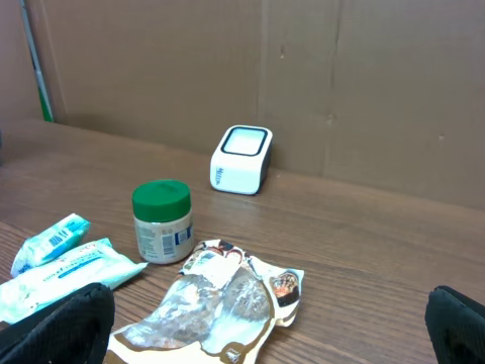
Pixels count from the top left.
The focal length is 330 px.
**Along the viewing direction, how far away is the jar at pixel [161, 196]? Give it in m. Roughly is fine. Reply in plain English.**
The estimated depth of the jar at pixel [161, 196] from the camera is 0.37 m.

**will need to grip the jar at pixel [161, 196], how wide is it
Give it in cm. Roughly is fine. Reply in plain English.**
Measured across, the jar at pixel [161, 196] comes to 6 cm.

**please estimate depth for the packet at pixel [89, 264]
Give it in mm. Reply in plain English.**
The packet at pixel [89, 264] appears at a camera distance of 344 mm.

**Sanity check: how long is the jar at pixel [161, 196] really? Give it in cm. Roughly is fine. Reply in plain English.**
A ruler laid along the jar at pixel [161, 196] would read about 10 cm.

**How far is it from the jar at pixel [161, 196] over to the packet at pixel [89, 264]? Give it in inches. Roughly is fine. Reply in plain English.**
Going straight from the jar at pixel [161, 196] to the packet at pixel [89, 264] covers 4 in.

